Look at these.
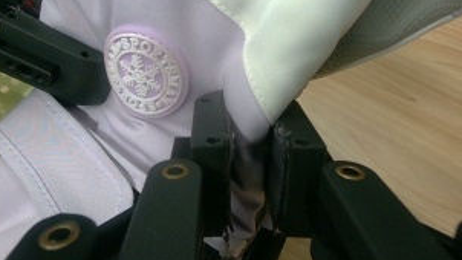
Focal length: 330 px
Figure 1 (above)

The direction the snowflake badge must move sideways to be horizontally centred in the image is right.
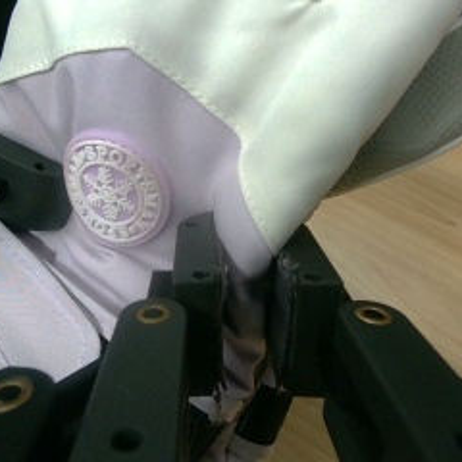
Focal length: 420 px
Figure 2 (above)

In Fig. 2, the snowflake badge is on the left.
